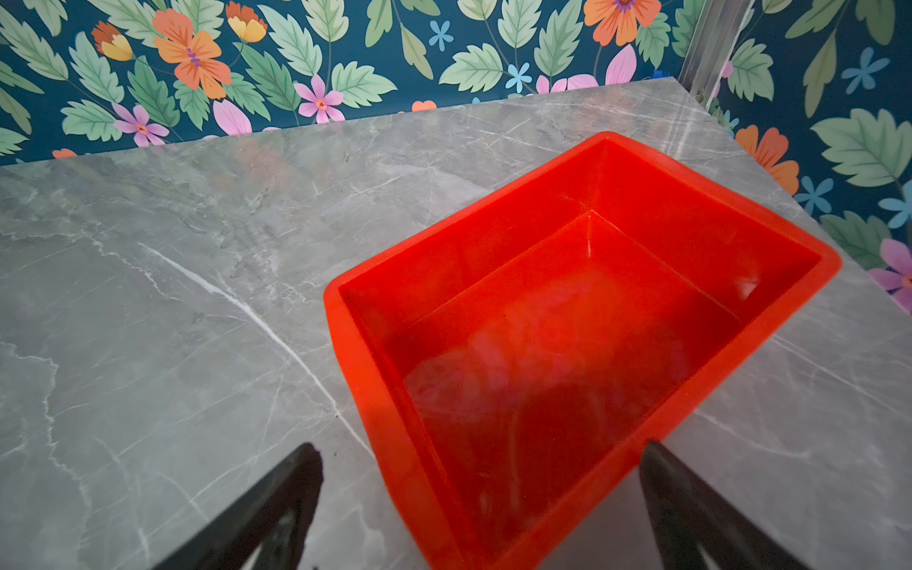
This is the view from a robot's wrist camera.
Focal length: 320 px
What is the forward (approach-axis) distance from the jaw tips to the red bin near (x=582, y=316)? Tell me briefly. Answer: 10.0 centimeters in the pointing direction.
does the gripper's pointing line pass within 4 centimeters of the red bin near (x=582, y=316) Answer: no
